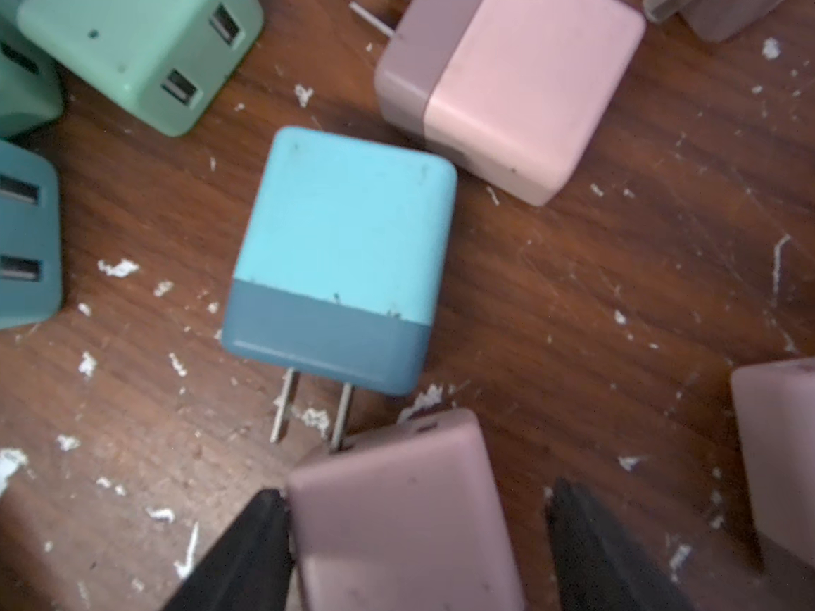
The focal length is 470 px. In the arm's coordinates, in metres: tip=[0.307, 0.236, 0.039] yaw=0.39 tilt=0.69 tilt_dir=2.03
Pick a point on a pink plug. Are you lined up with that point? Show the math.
Pink plug: at (403, 544)
Where the gripper would land if it went straight down: (407, 516)
Gap right in the image ≈ 0.000 m
Gap up in the image ≈ -0.002 m
Image right, in the arm's axes = (cos(yaw), sin(yaw)) = (cos(0.39), sin(0.39)) = (0.925, 0.380)
Image up, in the arm's axes = (-sin(yaw), cos(yaw)) = (-0.380, 0.925)
Move = gap right × image right + gap up × image up = 0.000 × (0.925, 0.380) + (-0.002) × (-0.380, 0.925) = (0.001, -0.002) m
Goal = tip + move = (0.307, 0.236) + (0.001, -0.002) = (0.308, 0.234) m
Distance to move = √(0.001² + (-0.002)²) = 0.002 m
Lined up (within 0.02 m)? 0.002 < 0.02, so yes
